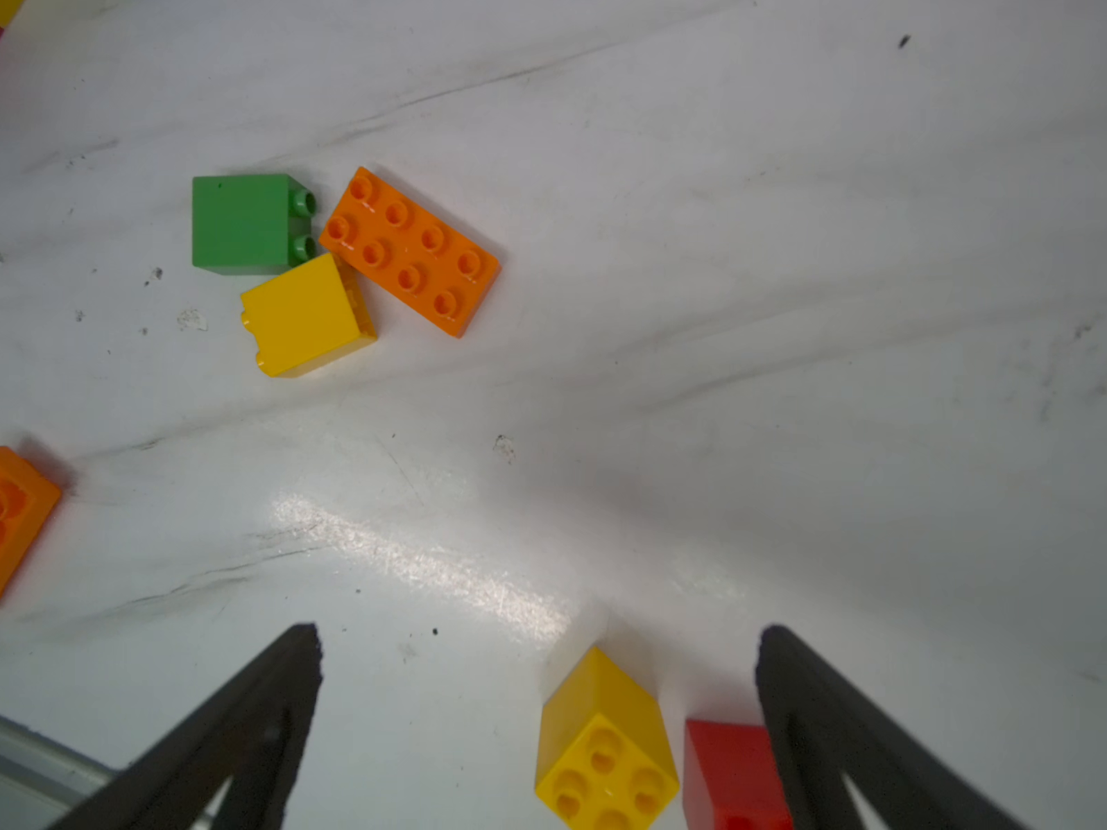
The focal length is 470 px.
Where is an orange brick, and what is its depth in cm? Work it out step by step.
Location: (388, 236)
Edges: (338, 204), (480, 301)
Apparent span = sqrt((480 - 338)^2 + (301 - 204)^2) = 172 px
Physical span ≈ 6.6 cm
Depth = focal length * physical span / apparent span = 470 * 6.6 / 172 = 18.0 cm
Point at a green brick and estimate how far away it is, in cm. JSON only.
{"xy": [250, 210], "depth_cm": 17.4}
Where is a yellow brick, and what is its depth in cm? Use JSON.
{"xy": [305, 314], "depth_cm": 17.3}
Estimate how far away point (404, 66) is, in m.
0.186
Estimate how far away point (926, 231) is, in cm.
17.0
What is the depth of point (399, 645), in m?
0.186
